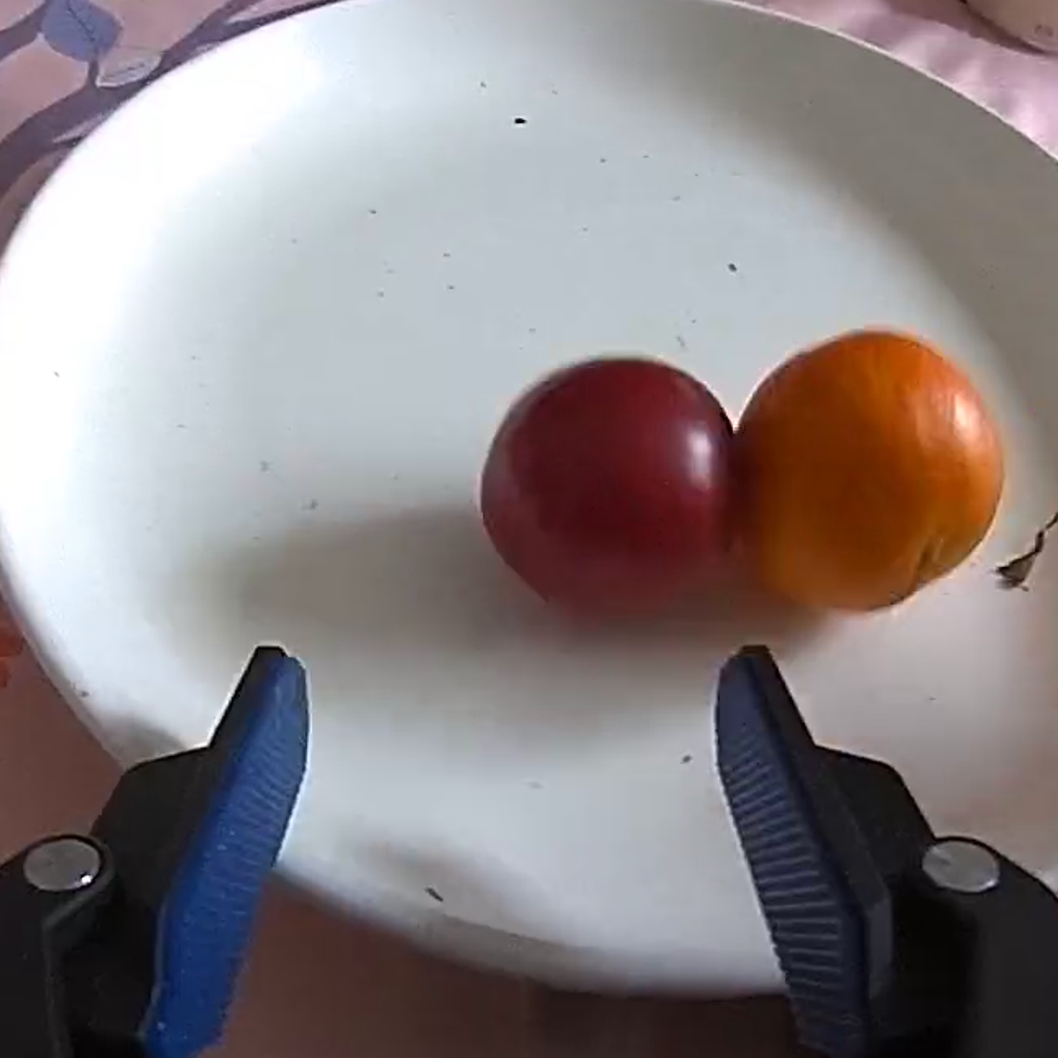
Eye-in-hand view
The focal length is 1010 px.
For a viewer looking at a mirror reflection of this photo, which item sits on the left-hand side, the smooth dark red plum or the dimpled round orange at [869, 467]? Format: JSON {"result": "the dimpled round orange"}
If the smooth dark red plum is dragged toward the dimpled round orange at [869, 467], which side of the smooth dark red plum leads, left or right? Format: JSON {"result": "right"}
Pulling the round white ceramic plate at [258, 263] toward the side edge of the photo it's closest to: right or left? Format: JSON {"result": "left"}
